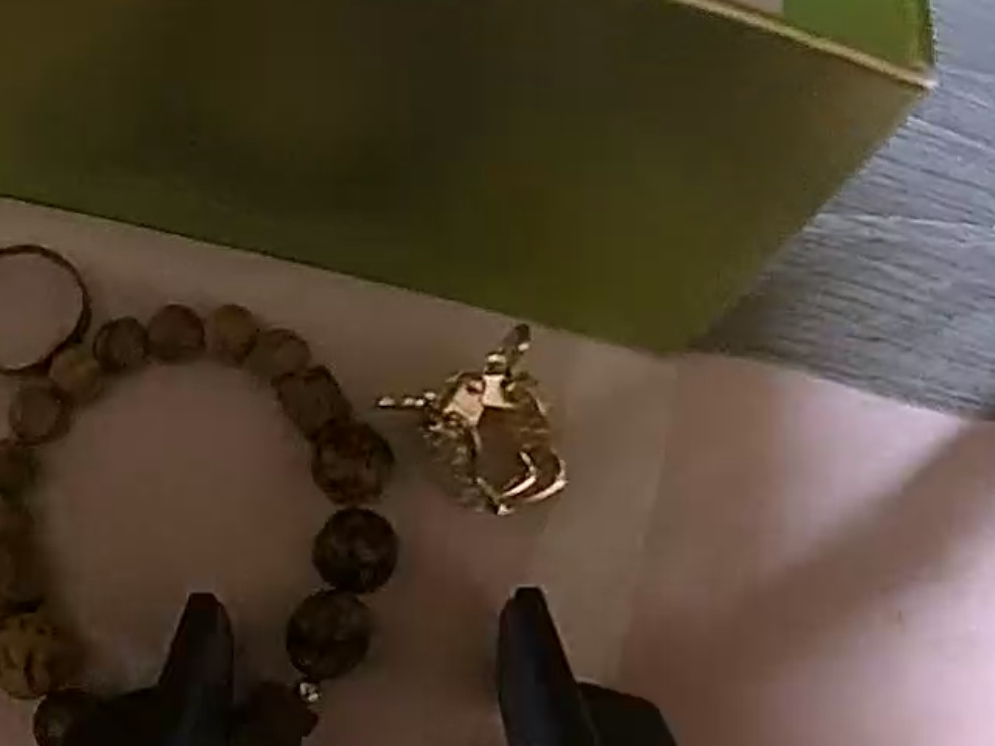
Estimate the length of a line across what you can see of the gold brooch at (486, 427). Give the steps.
Actual span ≈ 2.0 cm
Endpoints: (457, 373), (529, 505)
Span in the image = sqrt((529 - 457)^2 + (505 - 373)^2) = 150 px
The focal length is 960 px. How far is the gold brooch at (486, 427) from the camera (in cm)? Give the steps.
Depth = focal length * actual span / span in the image = 960 * 2.0 / 150 = 12.8 cm
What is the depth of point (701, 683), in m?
0.124
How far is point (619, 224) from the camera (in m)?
0.110
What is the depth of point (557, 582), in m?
0.128
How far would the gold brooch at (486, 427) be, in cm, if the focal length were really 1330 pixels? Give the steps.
Depth = focal length * actual span / span in the image = 1330 * 2.0 / 150 = 17.7 cm
